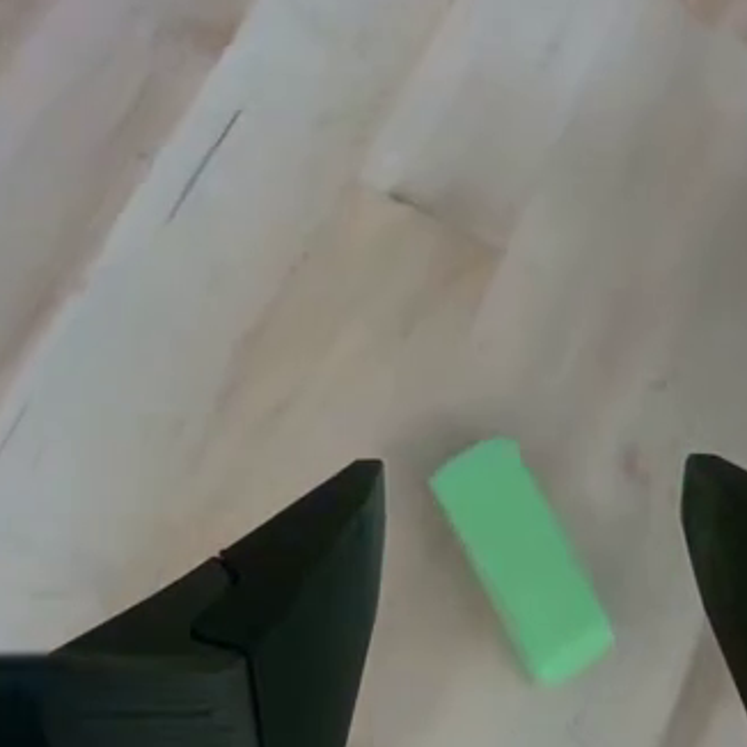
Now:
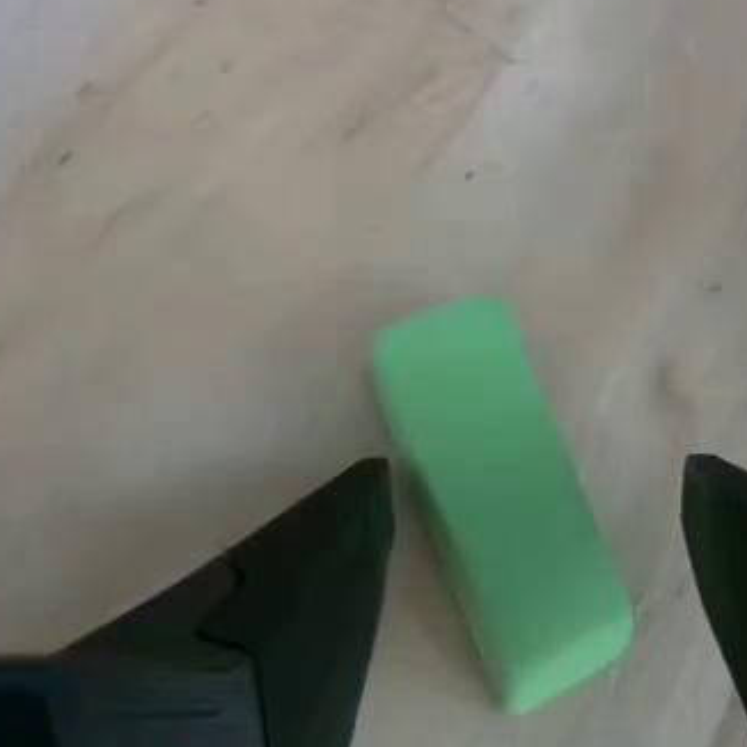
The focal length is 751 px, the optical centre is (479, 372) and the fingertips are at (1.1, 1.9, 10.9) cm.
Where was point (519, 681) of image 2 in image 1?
[544, 666]
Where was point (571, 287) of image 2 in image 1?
[560, 410]
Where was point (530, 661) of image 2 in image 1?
[547, 651]
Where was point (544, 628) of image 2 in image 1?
[552, 632]
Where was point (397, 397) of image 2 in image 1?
[452, 513]
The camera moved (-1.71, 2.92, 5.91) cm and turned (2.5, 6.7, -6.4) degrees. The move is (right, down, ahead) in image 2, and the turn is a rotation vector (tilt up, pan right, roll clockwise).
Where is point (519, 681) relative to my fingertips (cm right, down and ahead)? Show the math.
Match in image 1: (544, 666)
Lens distortion: small
With the camera's turn undone = (544, 666) rotated by (-2.5, -6.7, 6.4) degrees = (421, 705)
Parallax in x = 421 - 519 = -98 px
Pixels from centre = 421 - 479 = -58 px
Depth = (focal length · move right - pixels from centre · move ahead) / parallax = (751 · (-1.71) - (-58) · 5.91) / (-98) = (-1284.21 - (-342.78)) / (-98) = -941.43 / (-98) = 9.6 cm
Right of the camera = (x - centre x) · depth / focal length = (519 - 479) · 9.6 / 751 = 0.5 cm
Down from the camera = (y - centre y) · depth / focal length = (681 - 372) · 9.6 / 751 = 3.9 cm
From the fingertips = (right, down, depth) - fingertips = (0.5, 3.9, 9.6) - (1.1, 1.9, 10.9) = (-0.6, 2.0, -1.3) cm
Between the fingers? maybe
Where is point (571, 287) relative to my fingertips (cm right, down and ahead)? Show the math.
Match in image 1: (560, 410)
Lens distortion: small
With the camera's turn undone = (560, 410) rotated by (-2.5, -6.7, 6.4) degrees = (466, 447)
Parallax in y = 447 - 287 = 160 px
Pixels from centre = 447 - 372 = 75 px
Depth = (focal length · move down - pixels from centre · move ahead) / parallax = (751 · 2.92 - 75 · 5.91) / 160 = (2192.92 - 443.25) / 160 = 1749.67 / 160 = 10.9 cm
Right of the camera = (x - centre x) · depth / focal length = (571 - 479) · 10.9 / 751 = 1.3 cm
Down from the camera = (y - centre y) · depth / focal length = (287 - 372) · 10.9 / 751 = -1.2 cm
From the fingertips = (right, down, depth) - fingertips = (1.3, -1.2, 10.9) - (1.1, 1.9, 10.9) = (0.2, -3.1, 0.0) cm
Between the fingers? no
